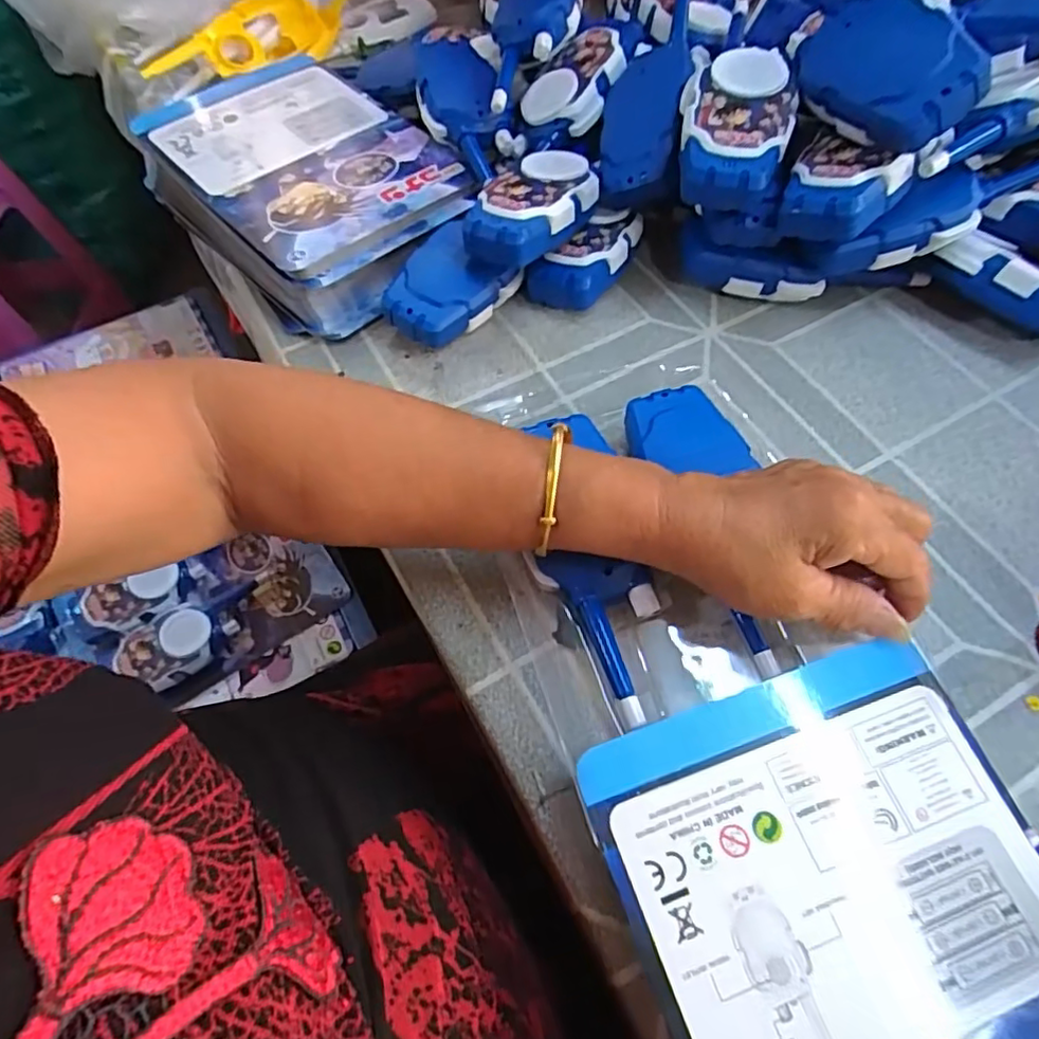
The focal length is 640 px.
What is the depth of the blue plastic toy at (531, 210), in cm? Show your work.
Edge pixels: (467, 252), (591, 168)
True size ≈ 10.0 cm
Size in pixels = √((591 - 467)² + (252 - 168)²) = 150 px
Depth = focal length × true size / size in pixels = 640 × 10.0 / 150 = 42.7 cm
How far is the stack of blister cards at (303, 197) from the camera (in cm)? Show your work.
Edge pixels: (143, 112), (370, 322)
True size ≈ 24.3 cm
Size in pixels = √((370 - 143)² + (322 - 112)²) = 309 px
Depth = focal length × true size / size in pixels = 640 × 24.3 / 309 = 50.3 cm
